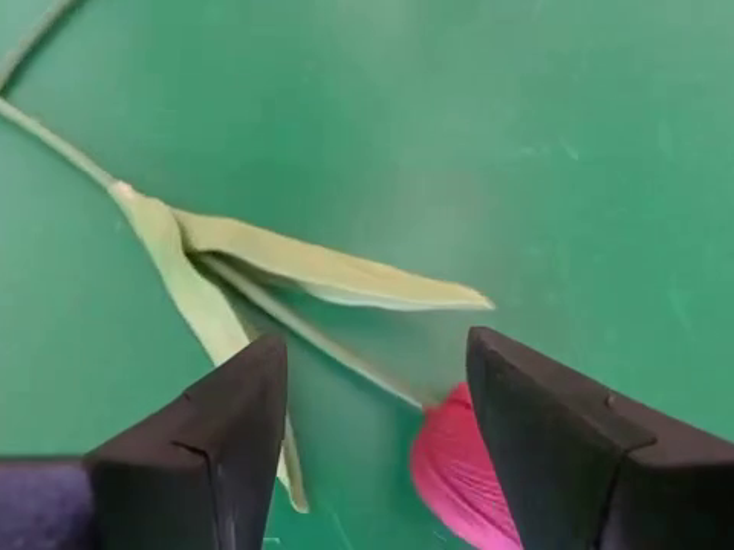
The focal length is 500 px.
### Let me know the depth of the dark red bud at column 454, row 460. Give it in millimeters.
Close to 122 mm.

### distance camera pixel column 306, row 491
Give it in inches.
Roughly 5.5 in.

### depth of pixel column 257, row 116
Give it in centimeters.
Looks like 17.6 cm.

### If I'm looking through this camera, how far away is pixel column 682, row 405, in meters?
The depth is 0.162 m.

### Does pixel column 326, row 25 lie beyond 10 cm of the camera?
Yes.

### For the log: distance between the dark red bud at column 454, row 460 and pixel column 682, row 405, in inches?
approx 3.4 in

